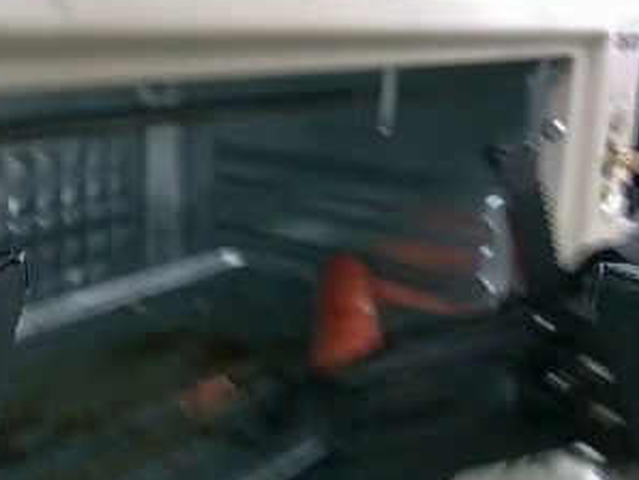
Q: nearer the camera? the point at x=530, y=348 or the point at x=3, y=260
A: the point at x=3, y=260
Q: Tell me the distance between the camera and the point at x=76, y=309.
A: about 16.0 inches
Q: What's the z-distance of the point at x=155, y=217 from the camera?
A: about 18.1 inches
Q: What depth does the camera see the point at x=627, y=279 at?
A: about 4.0 inches
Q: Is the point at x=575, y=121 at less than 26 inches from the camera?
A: yes
